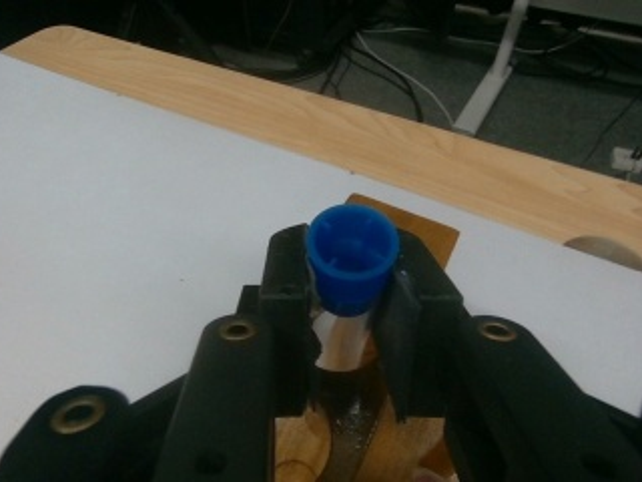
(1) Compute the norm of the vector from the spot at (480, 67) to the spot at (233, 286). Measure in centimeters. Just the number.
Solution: 163
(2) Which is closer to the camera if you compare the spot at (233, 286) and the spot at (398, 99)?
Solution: spot at (233, 286)
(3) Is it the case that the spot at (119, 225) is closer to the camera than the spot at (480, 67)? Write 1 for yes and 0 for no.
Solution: 1
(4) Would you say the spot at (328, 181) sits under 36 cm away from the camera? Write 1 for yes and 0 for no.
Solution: 1
